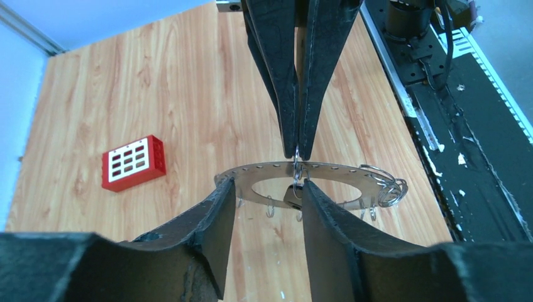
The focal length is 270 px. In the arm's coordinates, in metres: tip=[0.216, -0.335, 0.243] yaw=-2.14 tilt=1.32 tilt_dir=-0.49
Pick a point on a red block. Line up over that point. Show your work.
Red block: at (132, 163)
Spot straight below the gripper: (320, 236)
Error right in the image ≈ -0.284 m
Error up in the image ≈ 0.114 m
Image right, in the arm's axes = (cos(yaw), sin(yaw)) = (cos(-2.14), sin(-2.14)) = (-0.539, -0.842)
Image up, in the arm's axes = (-sin(yaw), cos(yaw)) = (0.842, -0.539)
Move = error right * image right + error up * image up = -0.284 * (-0.539, -0.842) + 0.114 * (0.842, -0.539) = (0.249, 0.178) m
Goal = tip + move = (0.216, -0.335) + (0.249, 0.178) = (0.465, -0.157) m
Length of the move = sqrt(0.249^2 + 0.178^2) = 0.306 m
Lined up before the move (within 0.02 m)? 0.306 >= 0.02, so no
